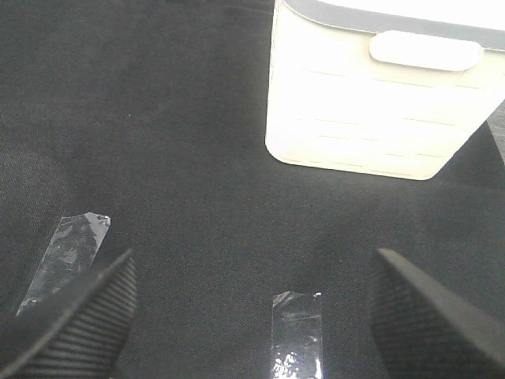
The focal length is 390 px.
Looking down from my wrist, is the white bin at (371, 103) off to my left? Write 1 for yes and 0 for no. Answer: 0
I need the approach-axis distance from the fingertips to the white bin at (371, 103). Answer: ~27.2cm.
